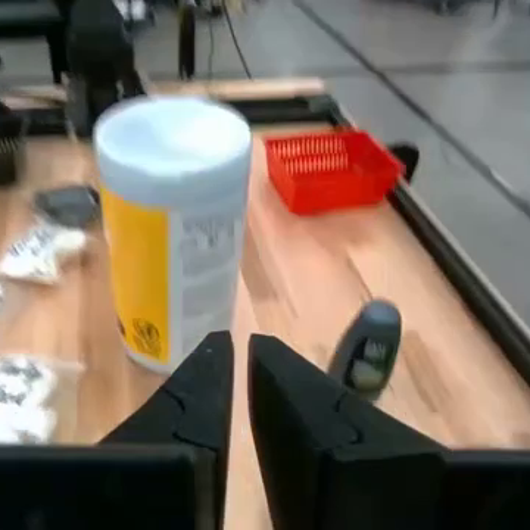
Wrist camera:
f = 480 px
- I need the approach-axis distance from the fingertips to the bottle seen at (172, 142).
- ~8.7 inches
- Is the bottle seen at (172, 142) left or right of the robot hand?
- left
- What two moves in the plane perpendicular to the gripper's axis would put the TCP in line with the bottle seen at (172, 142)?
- 1.0 inches left / 0.9 inches up
